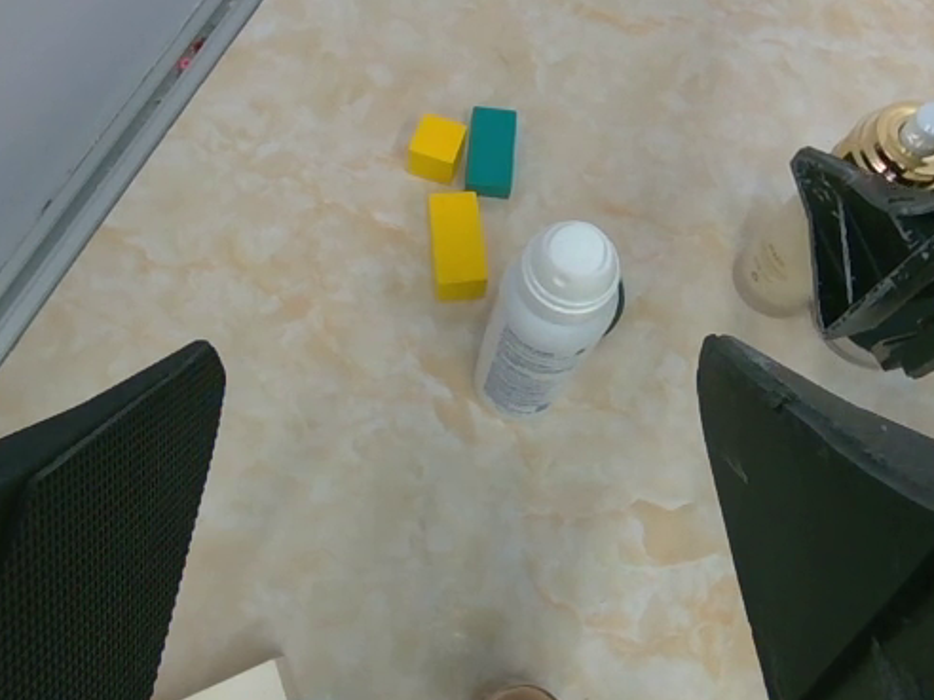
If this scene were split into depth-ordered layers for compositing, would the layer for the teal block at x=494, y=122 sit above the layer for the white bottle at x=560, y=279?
no
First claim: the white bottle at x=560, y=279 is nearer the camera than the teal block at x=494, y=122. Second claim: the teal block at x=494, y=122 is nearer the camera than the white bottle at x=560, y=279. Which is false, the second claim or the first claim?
the second claim
